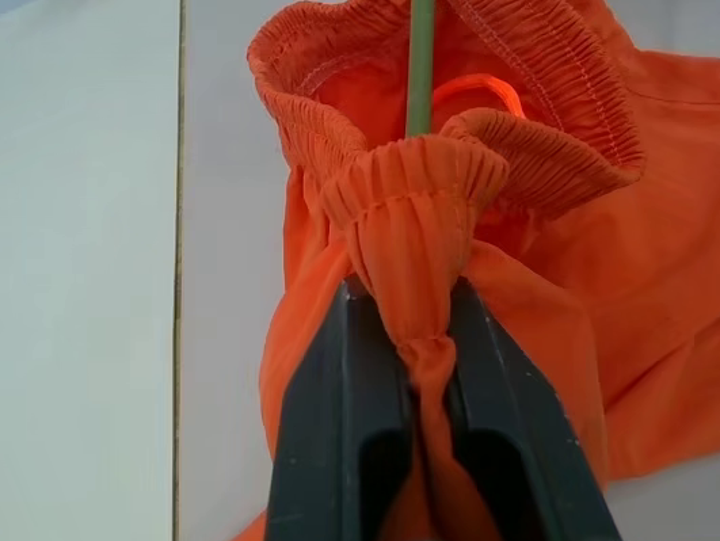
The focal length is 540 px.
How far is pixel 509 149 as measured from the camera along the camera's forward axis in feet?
0.346

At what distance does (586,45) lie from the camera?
0.124 m

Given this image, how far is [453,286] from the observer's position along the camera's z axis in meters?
0.076

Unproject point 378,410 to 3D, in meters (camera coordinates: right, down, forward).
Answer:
(0.002, 0.017, 0.064)

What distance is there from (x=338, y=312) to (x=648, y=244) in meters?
0.201

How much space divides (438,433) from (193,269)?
12.03 inches

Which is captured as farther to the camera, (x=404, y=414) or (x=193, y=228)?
(x=193, y=228)

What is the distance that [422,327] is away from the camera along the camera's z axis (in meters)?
0.071

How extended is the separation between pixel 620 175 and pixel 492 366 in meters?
0.071

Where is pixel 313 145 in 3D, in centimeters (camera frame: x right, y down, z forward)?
(-0.9, -2.5, 10.7)

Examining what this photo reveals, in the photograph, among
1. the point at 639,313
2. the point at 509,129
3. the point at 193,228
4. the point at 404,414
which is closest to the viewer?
the point at 404,414

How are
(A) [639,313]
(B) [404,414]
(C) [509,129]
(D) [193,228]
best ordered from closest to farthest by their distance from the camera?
(B) [404,414] < (C) [509,129] < (A) [639,313] < (D) [193,228]

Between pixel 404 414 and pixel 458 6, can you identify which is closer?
pixel 404 414

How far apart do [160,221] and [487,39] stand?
30.5cm

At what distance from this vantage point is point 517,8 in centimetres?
12.2

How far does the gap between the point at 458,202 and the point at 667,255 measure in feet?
0.624

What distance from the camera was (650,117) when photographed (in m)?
0.269

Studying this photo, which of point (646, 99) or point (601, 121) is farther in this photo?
point (646, 99)

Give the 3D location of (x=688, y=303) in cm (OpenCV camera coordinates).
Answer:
(13.3, 1.3, 21.8)

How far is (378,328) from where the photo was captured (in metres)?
0.073

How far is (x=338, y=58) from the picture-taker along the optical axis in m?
0.142

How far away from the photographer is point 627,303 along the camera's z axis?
0.721 ft

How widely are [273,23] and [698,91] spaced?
0.786 ft
